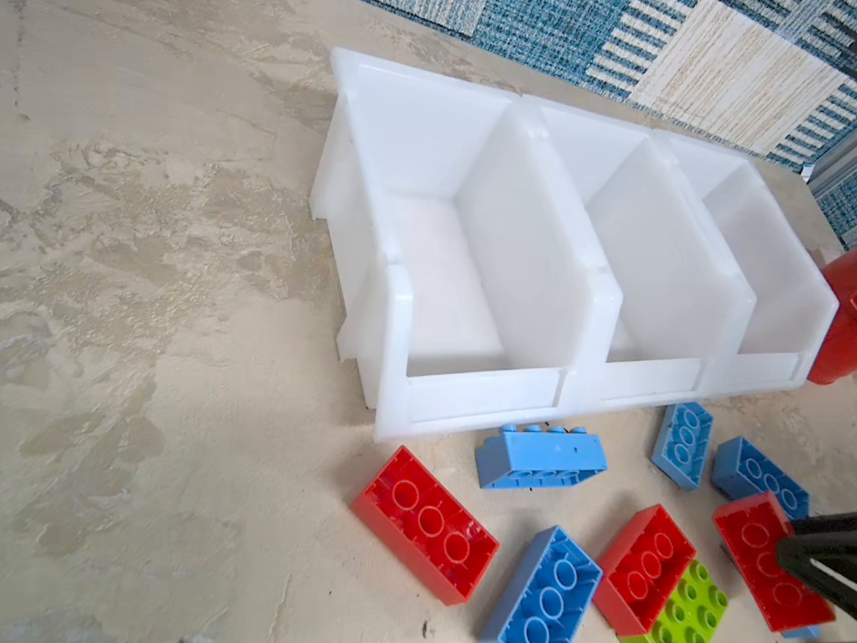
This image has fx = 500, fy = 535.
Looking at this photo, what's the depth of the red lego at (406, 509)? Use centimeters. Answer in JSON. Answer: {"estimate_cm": 22.7}
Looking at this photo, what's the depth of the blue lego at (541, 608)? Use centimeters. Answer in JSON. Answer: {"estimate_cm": 23.2}
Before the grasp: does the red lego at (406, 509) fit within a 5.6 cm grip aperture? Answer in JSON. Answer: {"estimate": true}
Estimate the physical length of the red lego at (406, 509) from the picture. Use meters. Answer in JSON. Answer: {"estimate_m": 0.063}
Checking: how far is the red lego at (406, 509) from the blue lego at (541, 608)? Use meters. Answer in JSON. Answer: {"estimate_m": 0.077}
